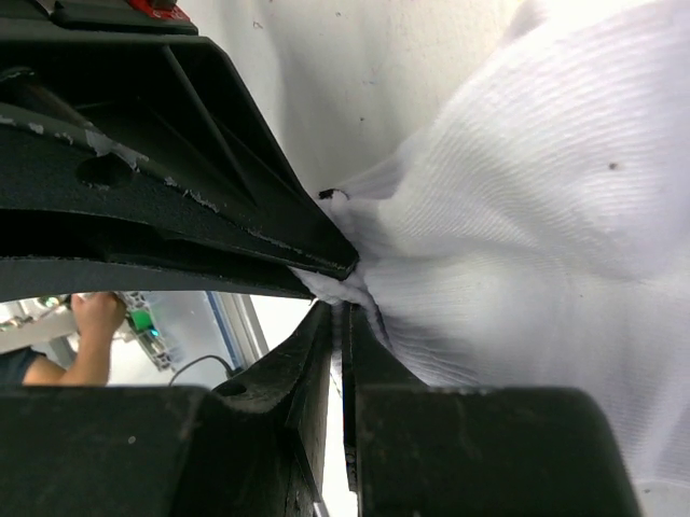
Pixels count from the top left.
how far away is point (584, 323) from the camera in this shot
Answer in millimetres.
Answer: 96 mm.
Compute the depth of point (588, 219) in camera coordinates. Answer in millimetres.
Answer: 83 mm.
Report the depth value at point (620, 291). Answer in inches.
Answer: 3 in.
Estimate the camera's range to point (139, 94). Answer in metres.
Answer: 0.10 m.
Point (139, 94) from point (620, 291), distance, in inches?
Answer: 5 in.
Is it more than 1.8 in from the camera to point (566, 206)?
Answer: Yes.
